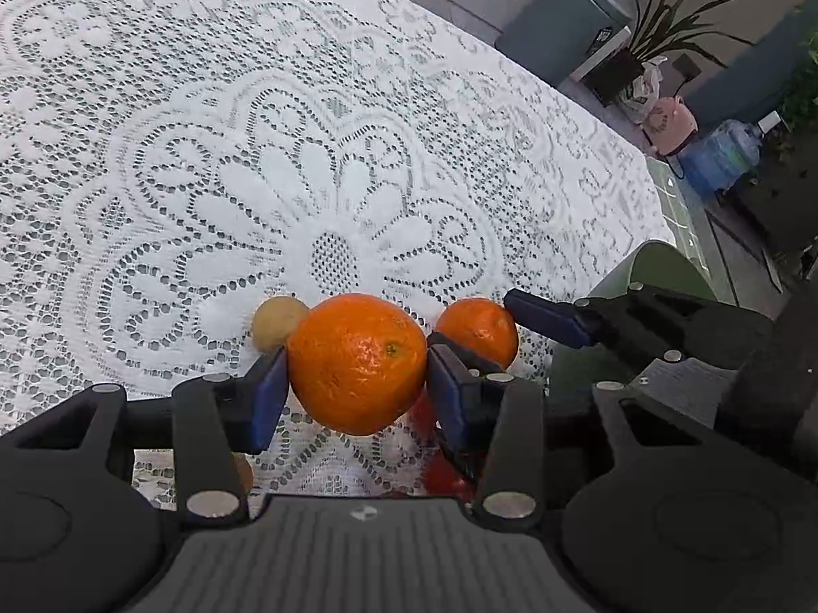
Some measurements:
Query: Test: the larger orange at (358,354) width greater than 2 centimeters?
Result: yes
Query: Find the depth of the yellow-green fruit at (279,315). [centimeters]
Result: 20.0 centimeters
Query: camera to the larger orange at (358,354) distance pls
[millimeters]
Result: 137 millimeters
